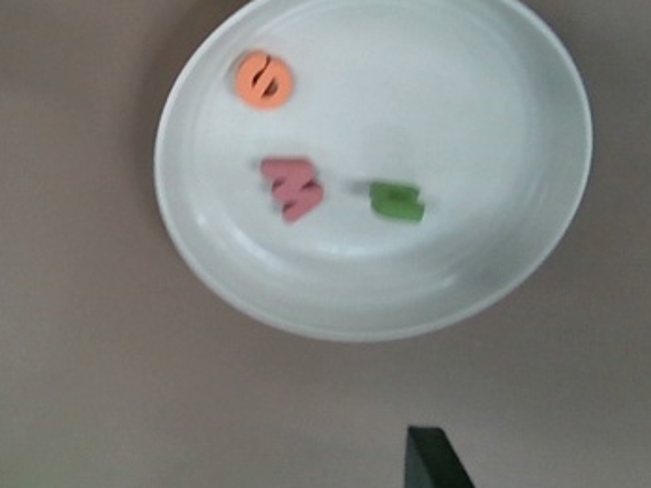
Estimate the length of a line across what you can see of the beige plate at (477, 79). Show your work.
Real size ≈ 19.6 cm
Edges: (154, 152), (591, 152)
Size in pixels = 591 - 154 = 437 px
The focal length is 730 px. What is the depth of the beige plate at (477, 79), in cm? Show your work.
Distance = focal length * real size / size in pixels = 730 * 19.6 / 437 = 32.7 cm
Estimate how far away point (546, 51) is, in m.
0.30
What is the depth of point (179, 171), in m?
0.35
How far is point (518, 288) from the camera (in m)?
0.39
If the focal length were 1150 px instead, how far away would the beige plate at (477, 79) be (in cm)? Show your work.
Distance = focal length * real size / size in pixels = 1150 * 19.6 / 437 = 51.6 cm
